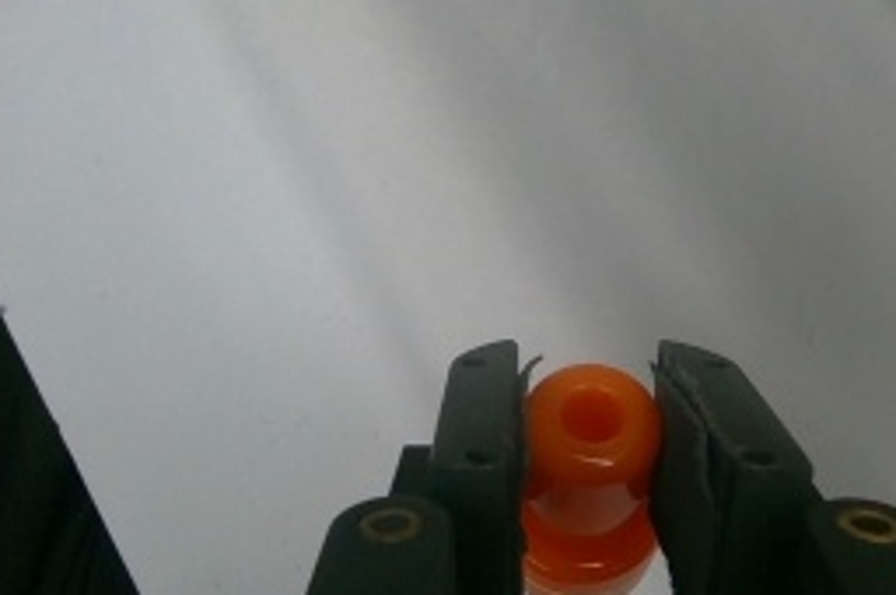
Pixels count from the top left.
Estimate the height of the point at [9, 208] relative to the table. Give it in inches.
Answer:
0.0 inches
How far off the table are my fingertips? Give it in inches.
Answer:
3.1 inches
